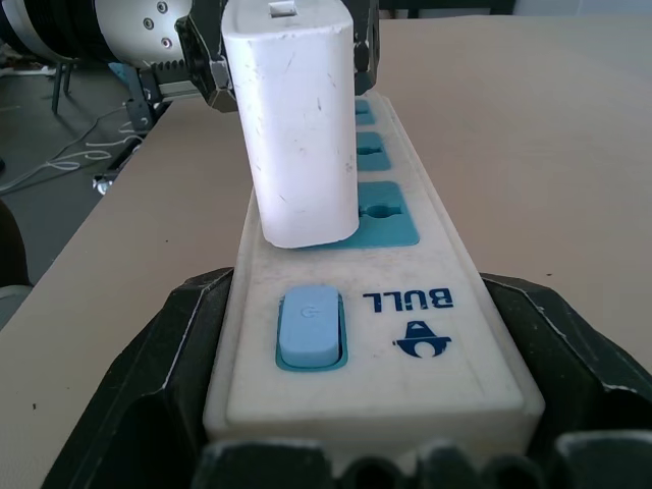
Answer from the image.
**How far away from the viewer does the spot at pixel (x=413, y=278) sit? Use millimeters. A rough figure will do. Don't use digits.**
eighty-four millimetres

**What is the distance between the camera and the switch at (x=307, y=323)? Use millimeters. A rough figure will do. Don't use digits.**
seventy-two millimetres

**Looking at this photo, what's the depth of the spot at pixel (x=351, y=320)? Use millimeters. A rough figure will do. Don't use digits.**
seventy-six millimetres

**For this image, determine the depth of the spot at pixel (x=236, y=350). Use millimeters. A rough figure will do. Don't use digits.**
seventy-one millimetres

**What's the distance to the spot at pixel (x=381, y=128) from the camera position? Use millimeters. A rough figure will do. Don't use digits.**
one hundred forty-eight millimetres

